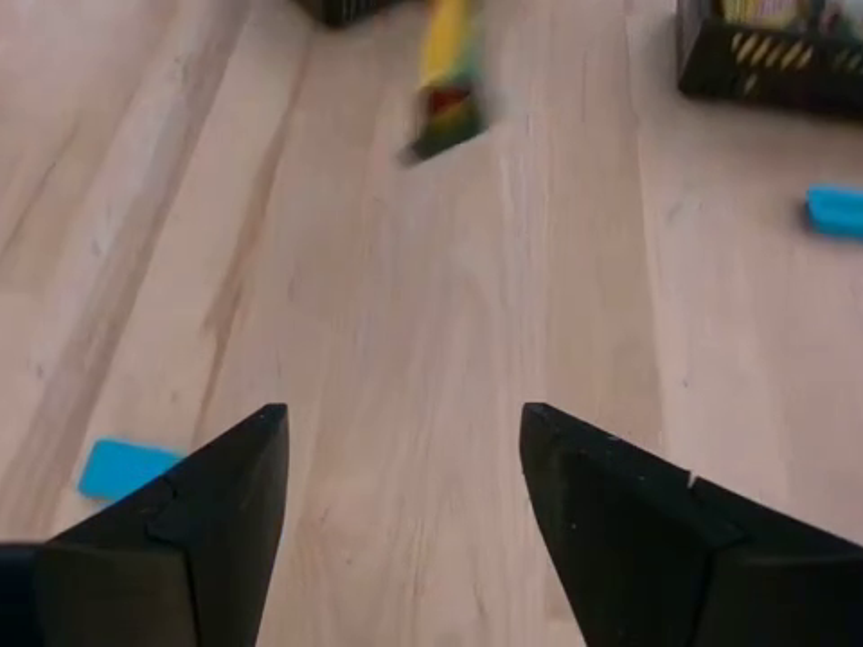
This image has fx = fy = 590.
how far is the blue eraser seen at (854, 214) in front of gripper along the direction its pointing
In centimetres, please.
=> 18.2 cm
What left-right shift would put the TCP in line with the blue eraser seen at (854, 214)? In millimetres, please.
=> right by 229 mm
